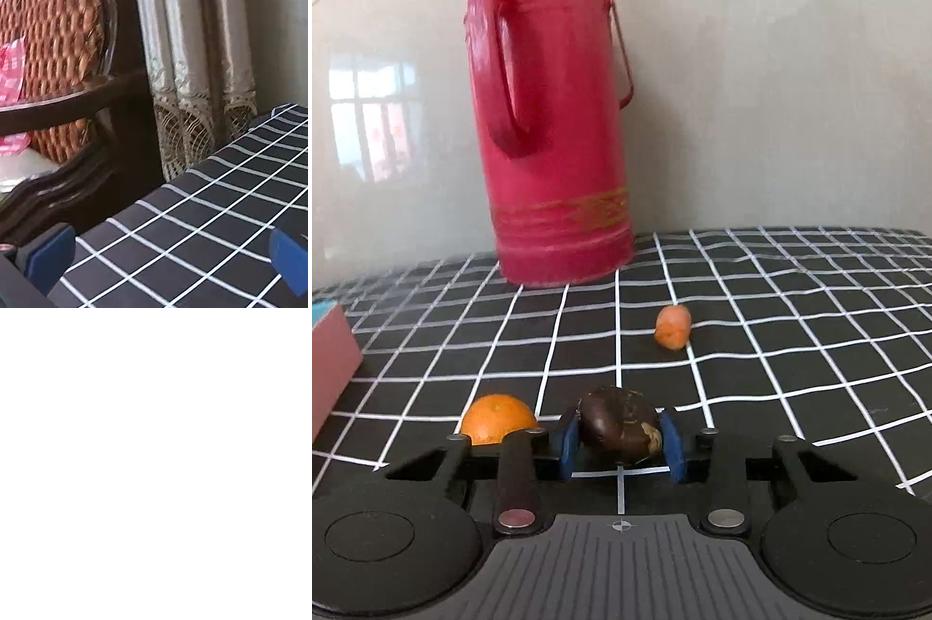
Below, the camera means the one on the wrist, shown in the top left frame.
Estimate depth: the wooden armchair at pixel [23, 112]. 0.560 m
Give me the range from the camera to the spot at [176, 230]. 0.327 m
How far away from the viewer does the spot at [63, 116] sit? 0.611 m
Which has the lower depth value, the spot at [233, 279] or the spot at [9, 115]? The spot at [233, 279]
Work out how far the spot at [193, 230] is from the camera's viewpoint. 0.323 m
